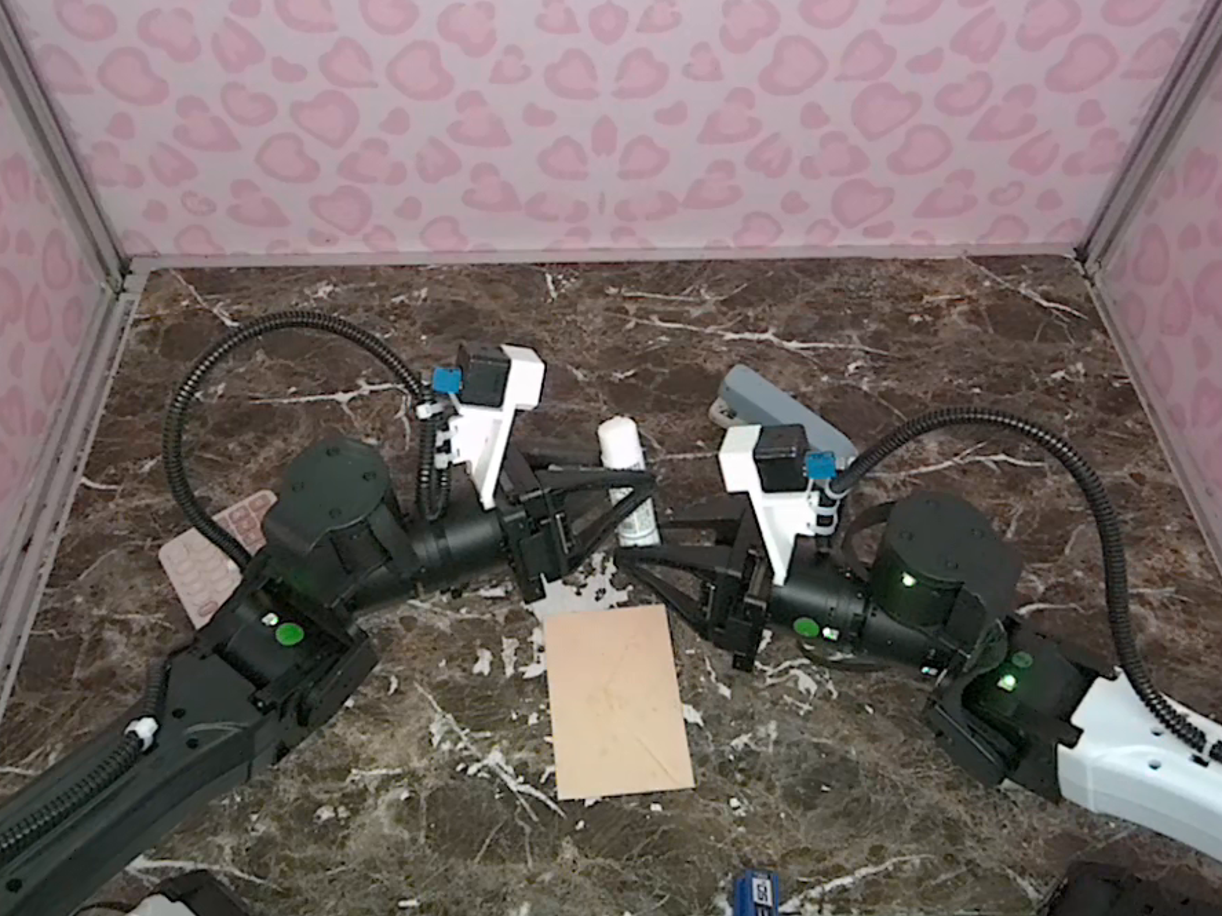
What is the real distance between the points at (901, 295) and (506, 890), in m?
0.766
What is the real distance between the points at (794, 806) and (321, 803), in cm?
38.5
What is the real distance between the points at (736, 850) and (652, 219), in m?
0.691
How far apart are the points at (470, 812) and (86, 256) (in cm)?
78.3
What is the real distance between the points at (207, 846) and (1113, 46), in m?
1.133
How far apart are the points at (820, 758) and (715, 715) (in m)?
0.091
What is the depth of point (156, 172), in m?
1.174
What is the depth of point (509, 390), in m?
0.594
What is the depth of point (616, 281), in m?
1.211
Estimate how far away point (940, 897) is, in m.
0.796
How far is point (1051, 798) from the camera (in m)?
0.561
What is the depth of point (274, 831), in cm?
82.8
